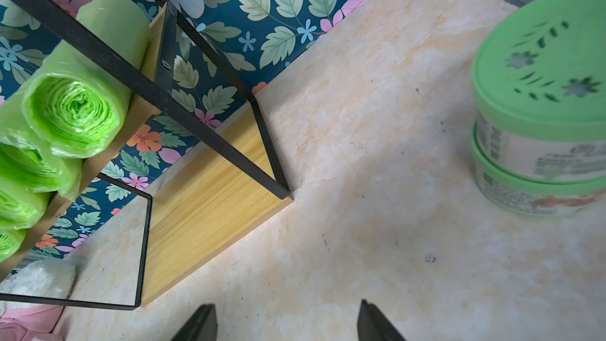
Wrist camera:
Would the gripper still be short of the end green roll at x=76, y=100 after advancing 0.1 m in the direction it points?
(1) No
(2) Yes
1
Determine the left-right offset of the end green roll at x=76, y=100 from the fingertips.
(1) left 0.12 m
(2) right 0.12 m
1
